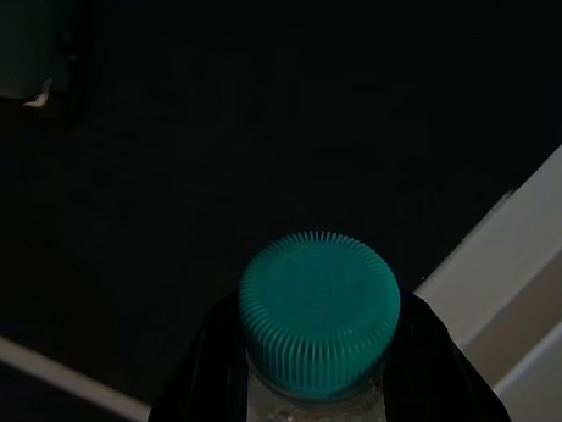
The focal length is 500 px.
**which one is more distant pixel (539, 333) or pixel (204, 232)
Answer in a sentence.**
It would be pixel (539, 333).

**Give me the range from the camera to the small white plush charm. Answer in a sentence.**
The camera can't see the small white plush charm from here.

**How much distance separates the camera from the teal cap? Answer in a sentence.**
The teal cap sits about 0.082 metres away.

